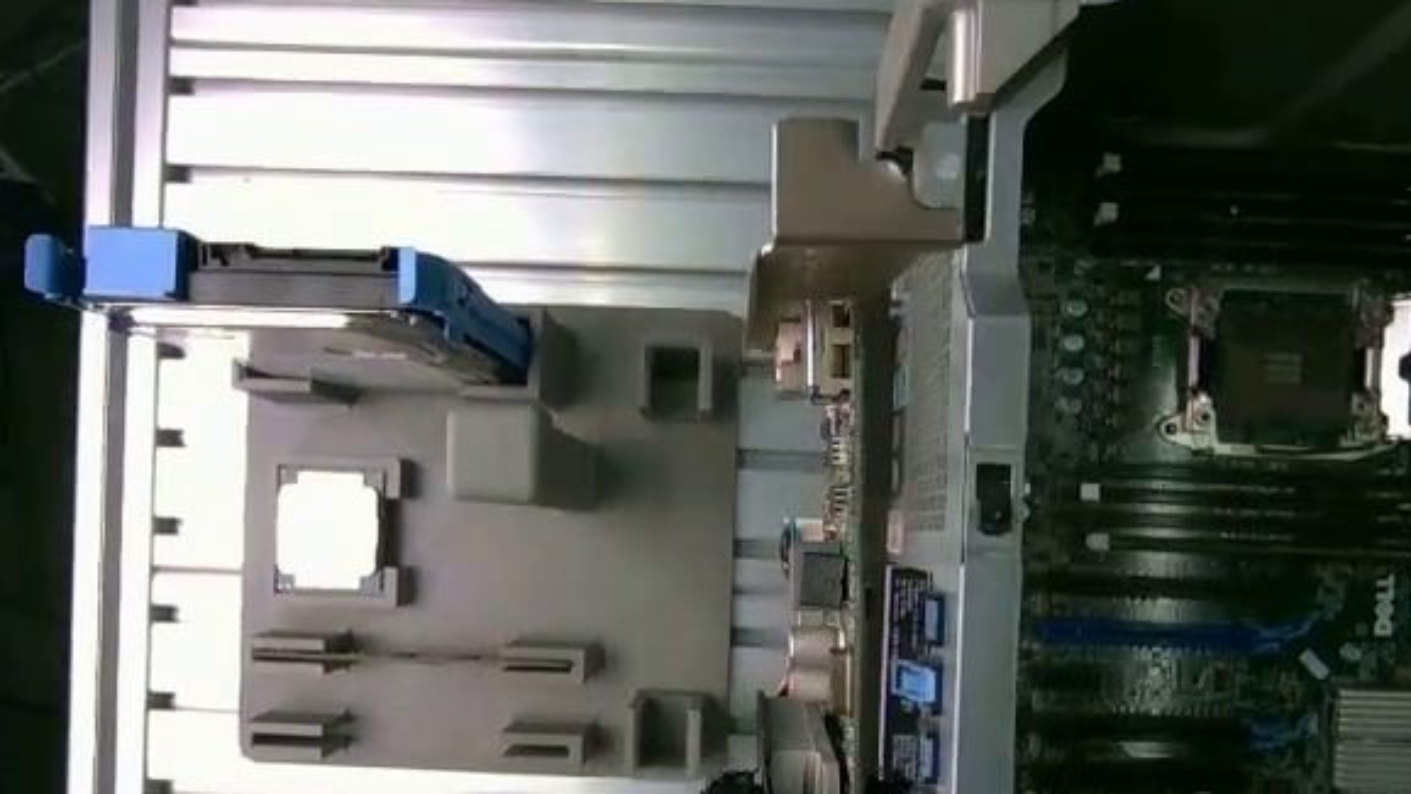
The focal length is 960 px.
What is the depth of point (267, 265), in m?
0.28
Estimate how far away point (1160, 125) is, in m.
0.40
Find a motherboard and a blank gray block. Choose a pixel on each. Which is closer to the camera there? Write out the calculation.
Motherboard: at (1280, 668), depth ~ 41.0 cm
Blank gray block: at (508, 455), depth ~ 28.5 cm
Comparison: 28.5 < 41.0
Answer: blank gray block
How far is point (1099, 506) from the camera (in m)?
0.41
